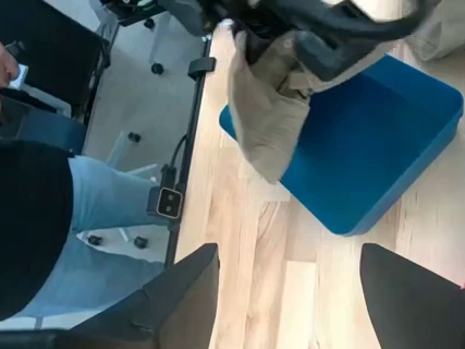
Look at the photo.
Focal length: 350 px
Find a blue bin and give the pixel.
x=382, y=130

